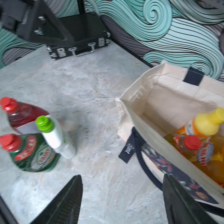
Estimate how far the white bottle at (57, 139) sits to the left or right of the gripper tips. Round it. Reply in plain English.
The arm's lateral step to align the jaws with the white bottle at (57, 139) is 15 centimetres left.

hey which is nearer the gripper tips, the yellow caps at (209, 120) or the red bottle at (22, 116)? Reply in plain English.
Of the yellow caps at (209, 120) and the red bottle at (22, 116), the fingers are closer to the yellow caps.

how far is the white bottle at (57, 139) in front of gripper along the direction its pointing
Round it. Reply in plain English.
Measured along the approach axis, the fingertips are short of the white bottle at (57, 139) by 18 centimetres.

